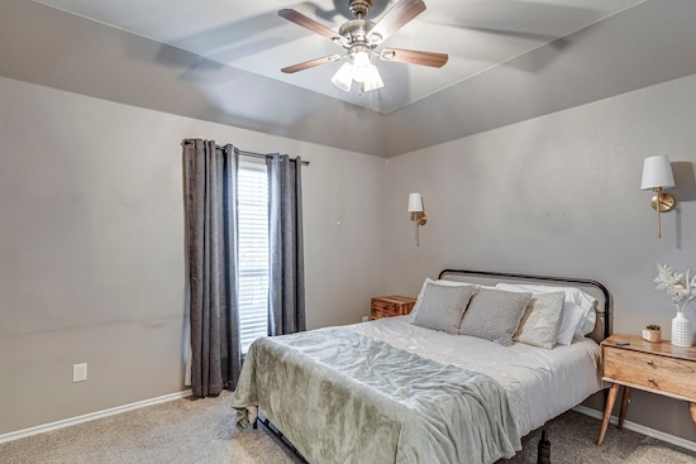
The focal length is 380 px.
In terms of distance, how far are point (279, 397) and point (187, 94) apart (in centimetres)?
255

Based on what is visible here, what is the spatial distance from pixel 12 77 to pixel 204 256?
1781 mm

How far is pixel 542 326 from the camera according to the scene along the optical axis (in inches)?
103

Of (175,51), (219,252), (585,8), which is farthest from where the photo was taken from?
(219,252)

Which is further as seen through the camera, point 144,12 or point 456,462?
point 144,12

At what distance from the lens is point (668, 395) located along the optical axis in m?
2.14

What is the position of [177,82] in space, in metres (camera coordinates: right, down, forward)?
(-1.37, -1.20, 3.18)

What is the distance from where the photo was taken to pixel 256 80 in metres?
3.38

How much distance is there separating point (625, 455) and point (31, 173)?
14.8 feet

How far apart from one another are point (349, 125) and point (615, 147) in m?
2.53

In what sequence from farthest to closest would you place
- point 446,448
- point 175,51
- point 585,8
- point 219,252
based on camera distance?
point 219,252
point 175,51
point 585,8
point 446,448

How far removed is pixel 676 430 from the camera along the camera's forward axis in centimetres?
248

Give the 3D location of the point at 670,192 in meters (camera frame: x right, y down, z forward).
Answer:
(2.25, -0.27, 2.56)

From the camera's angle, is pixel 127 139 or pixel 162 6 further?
pixel 127 139

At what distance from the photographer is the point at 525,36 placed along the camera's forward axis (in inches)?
103

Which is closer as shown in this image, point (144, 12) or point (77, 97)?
point (144, 12)

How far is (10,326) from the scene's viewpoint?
2.77m

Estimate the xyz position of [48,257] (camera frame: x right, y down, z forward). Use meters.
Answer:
(-2.19, 0.19, 2.91)

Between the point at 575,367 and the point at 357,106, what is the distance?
10.2 ft

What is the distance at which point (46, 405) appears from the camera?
113 inches

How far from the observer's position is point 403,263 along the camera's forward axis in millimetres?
4712

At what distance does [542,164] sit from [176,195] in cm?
325

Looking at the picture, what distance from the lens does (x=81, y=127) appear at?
305 cm
